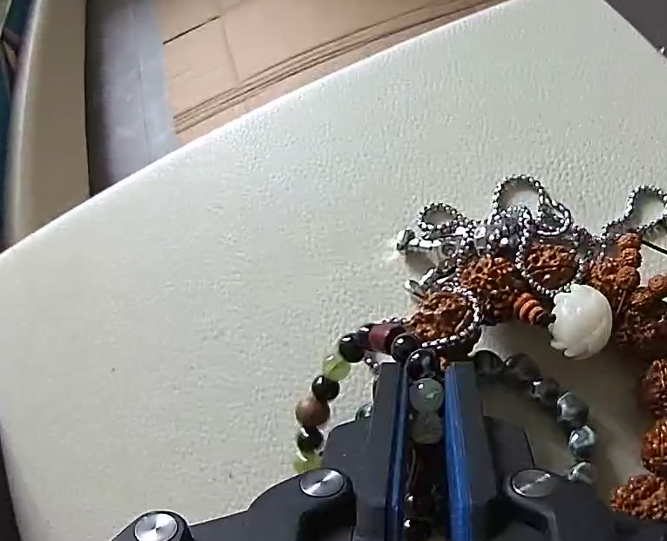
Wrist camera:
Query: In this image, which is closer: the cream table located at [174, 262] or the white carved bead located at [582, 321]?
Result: The white carved bead is nearer the lens.
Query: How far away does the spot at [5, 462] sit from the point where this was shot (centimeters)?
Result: 17.8 cm from the camera.
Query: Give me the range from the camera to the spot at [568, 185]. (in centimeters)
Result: Its depth is about 16.4 cm.
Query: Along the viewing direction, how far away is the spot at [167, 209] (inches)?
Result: 8.0 in or so.
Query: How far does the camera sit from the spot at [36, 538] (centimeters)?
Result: Roughly 16.2 cm from the viewpoint.
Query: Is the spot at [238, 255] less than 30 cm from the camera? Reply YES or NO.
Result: YES.
